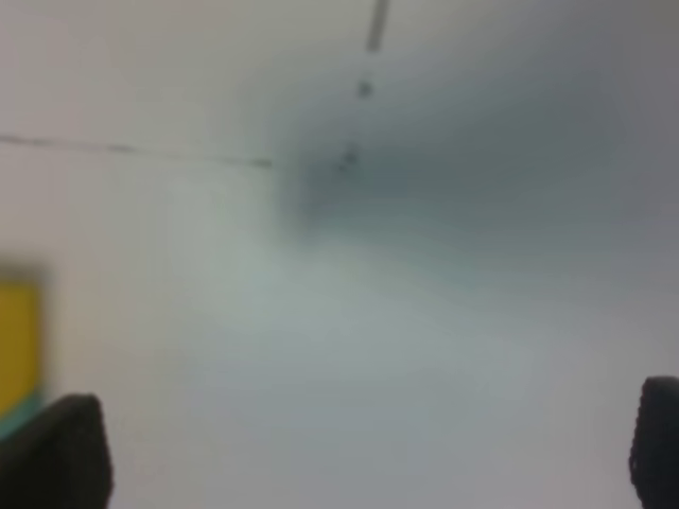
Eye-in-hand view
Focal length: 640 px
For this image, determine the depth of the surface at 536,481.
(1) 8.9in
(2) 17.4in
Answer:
1
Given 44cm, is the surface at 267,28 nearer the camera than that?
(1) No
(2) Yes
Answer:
2
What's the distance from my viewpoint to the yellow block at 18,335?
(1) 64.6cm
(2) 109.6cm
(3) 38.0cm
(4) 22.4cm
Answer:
4
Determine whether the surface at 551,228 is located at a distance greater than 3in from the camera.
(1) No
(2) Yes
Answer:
2
